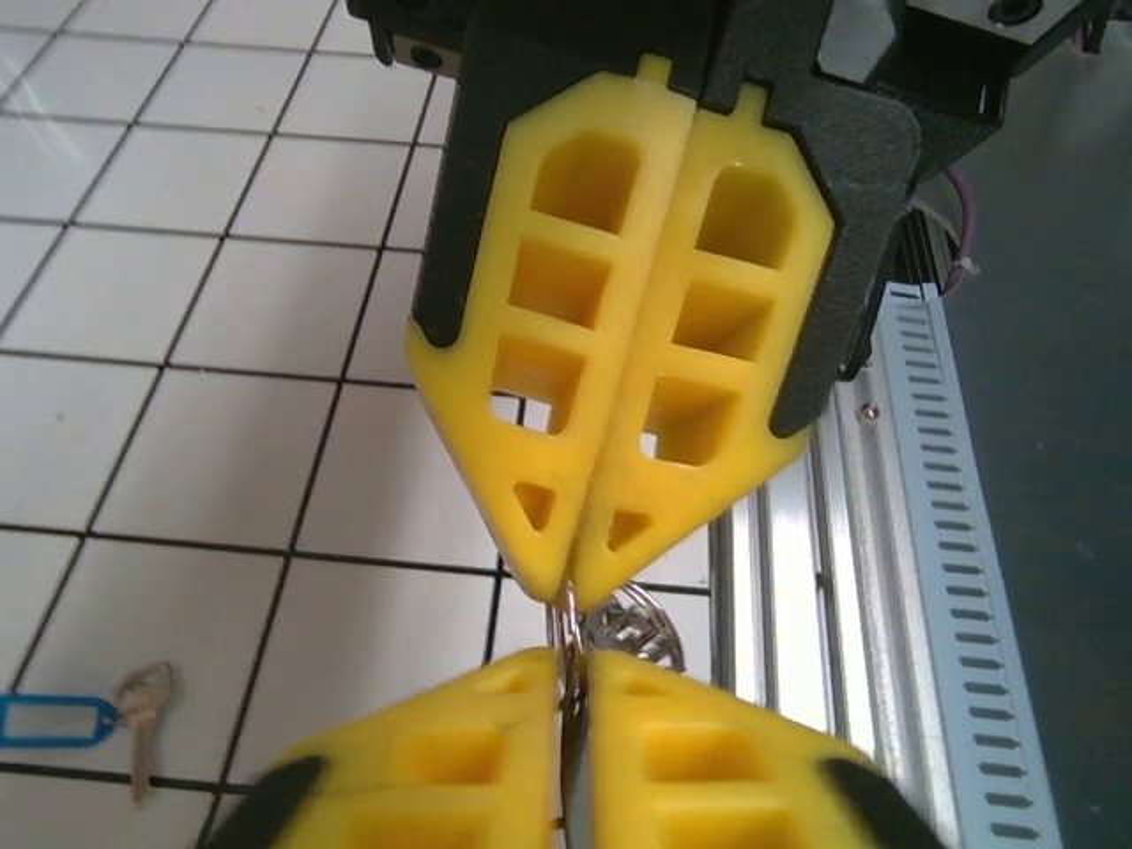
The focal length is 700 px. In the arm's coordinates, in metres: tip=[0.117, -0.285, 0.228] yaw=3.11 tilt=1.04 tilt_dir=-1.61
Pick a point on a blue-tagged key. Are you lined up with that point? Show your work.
Blue-tagged key: at (32, 720)
Spot straight below the gripper: (554, 812)
Offset right in the image ≈ -0.219 m
Offset up in the image ≈ 0.031 m
Image right, in the arm's axes = (cos(yaw), sin(yaw)) = (cos(3.11), sin(3.11)) = (-1.000, 0.032)
Image up, in the arm's axes = (-sin(yaw), cos(yaw)) = (-0.032, -1.000)
Move = offset right * image right + offset up * image up = -0.219 * (-1.000, 0.032) + 0.031 * (-0.032, -1.000) = (0.218, -0.038) m
Target = tip + move = (0.117, -0.285) + (0.218, -0.038) = (0.335, -0.323) m
Length of the move = sqrt(0.218^2 + (-0.038)^2) = 0.221 m
Lined up (within 0.02 m)? 0.221 >= 0.02, so no
